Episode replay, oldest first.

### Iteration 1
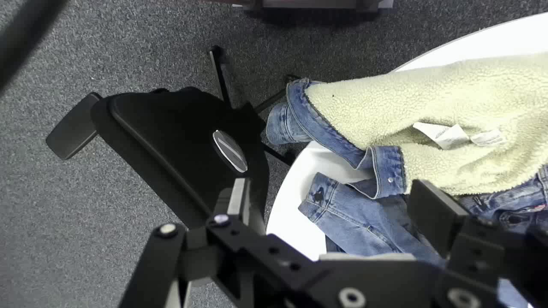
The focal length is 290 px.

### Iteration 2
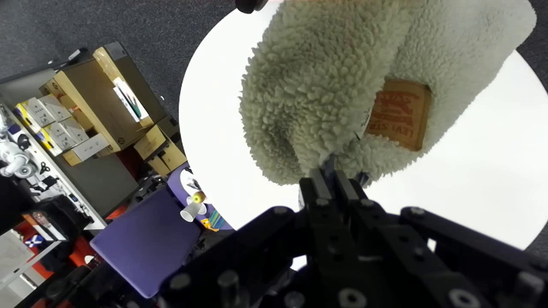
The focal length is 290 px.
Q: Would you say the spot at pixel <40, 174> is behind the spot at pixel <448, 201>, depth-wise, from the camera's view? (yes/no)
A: Yes.
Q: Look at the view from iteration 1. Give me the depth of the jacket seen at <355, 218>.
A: 592 millimetres.
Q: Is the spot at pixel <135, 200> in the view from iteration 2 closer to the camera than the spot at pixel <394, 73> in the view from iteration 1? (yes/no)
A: No.
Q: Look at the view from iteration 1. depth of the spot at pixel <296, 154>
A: 1433 millimetres.
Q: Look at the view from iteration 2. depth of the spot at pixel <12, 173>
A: 1926 millimetres.
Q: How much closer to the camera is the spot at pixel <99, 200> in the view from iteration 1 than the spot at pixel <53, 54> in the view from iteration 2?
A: 575 millimetres.
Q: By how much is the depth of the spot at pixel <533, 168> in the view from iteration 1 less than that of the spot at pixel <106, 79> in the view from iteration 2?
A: 1615 millimetres.
